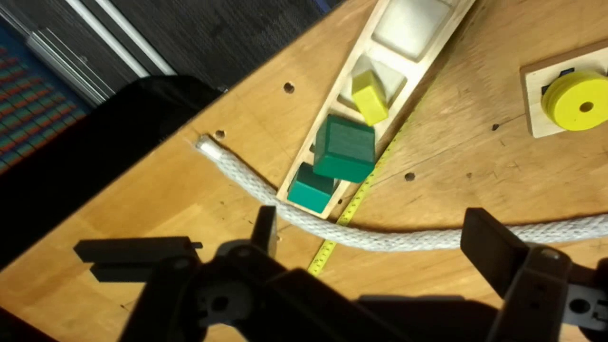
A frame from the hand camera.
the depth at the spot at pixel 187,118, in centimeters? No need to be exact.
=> 111 cm, roughly.
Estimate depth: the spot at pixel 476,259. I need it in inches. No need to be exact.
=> Close to 6 in.
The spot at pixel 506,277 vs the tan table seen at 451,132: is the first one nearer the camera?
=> Yes.
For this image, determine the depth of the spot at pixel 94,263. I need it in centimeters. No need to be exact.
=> The depth is 45 cm.
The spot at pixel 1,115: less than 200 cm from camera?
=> Yes.
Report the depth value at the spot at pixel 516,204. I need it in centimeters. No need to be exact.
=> About 31 cm from the camera.
